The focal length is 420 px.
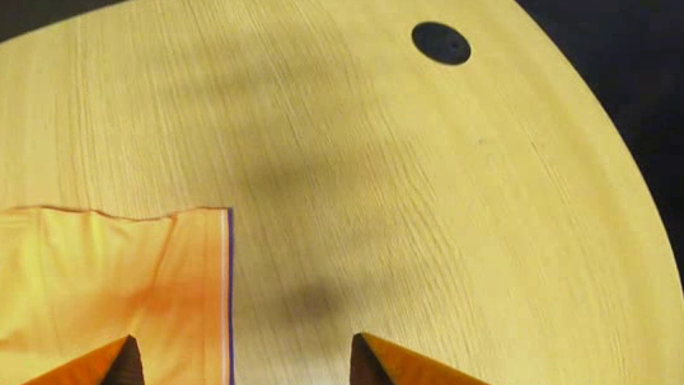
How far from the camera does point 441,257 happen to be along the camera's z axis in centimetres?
25.1

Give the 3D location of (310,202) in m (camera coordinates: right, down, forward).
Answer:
(-0.019, 0.007, 0.252)

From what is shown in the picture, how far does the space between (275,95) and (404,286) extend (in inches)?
6.71

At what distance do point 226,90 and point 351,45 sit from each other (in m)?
0.11

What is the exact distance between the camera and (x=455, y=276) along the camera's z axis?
9.74 inches

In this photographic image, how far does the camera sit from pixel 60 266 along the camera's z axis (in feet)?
0.68

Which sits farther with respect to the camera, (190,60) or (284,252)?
(190,60)

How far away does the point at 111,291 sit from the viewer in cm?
21.0

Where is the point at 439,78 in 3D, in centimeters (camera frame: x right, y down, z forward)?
(8.1, -10.0, 30.9)

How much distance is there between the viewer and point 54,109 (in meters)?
0.25

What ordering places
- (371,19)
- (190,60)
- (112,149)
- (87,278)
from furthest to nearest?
(371,19) > (190,60) > (112,149) > (87,278)

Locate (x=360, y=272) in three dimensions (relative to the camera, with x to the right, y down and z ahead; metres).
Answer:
(0.012, 0.054, 0.239)

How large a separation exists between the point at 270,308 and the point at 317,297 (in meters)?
0.03

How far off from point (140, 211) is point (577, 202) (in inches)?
12.58

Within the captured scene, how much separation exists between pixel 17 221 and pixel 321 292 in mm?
212

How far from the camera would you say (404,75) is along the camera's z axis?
0.30 meters

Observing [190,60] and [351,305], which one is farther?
[190,60]

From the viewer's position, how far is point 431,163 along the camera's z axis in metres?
0.28

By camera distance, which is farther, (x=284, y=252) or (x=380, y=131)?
(x=380, y=131)

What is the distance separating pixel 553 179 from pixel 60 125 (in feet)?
1.25

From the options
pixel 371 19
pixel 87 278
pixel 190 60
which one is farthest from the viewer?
pixel 371 19

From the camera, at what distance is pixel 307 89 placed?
11.27 inches

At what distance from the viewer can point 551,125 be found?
310 mm
